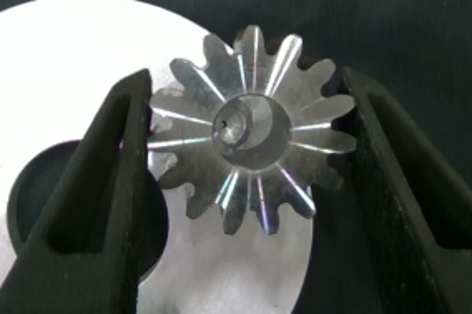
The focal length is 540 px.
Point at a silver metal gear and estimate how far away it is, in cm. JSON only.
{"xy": [243, 142], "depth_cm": 10.5}
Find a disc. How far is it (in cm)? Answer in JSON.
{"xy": [7, 93], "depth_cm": 16.1}
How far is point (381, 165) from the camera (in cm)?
9.1
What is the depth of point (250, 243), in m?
0.162
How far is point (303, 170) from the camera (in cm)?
10.5
